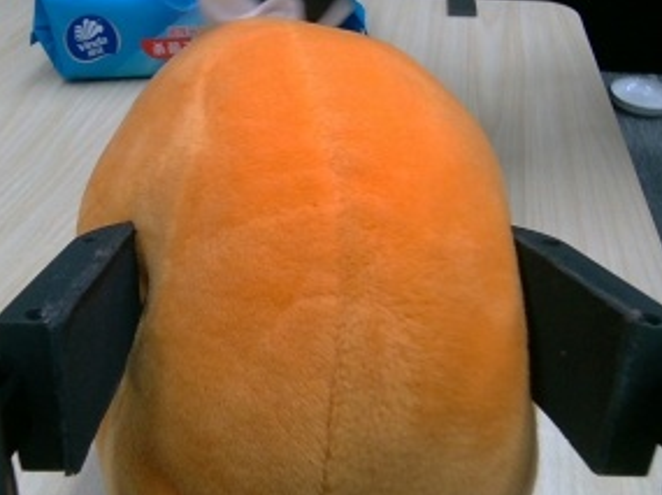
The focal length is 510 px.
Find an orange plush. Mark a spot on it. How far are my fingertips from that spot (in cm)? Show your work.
Where the fingertips would meet: pixel (310, 254), depth ≈ 11.4 cm
Orange plush: pixel (324, 382), depth ≈ 6.7 cm
Ahead = object depth − fingertip depth = 6.7 − 11.4 = -4.7 cm
Right of the fingertips ≈ -0.2 cm
Down from the fingertips ≈ 1.4 cm
Total distance = √(ahead² + right² + down²) = √((-4.7)² + (-0.2)² + 1.4²) = 4.9 cm
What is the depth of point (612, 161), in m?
0.250
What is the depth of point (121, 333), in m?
0.081
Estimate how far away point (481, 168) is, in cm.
8.4
